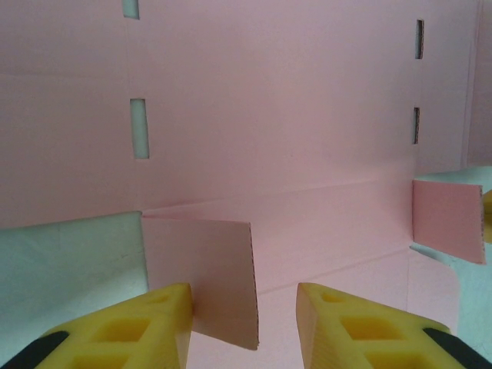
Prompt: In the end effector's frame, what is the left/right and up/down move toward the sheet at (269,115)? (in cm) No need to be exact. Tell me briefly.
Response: Slide 1 cm right and 4 cm up.

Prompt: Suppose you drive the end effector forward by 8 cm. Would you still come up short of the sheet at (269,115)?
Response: No.

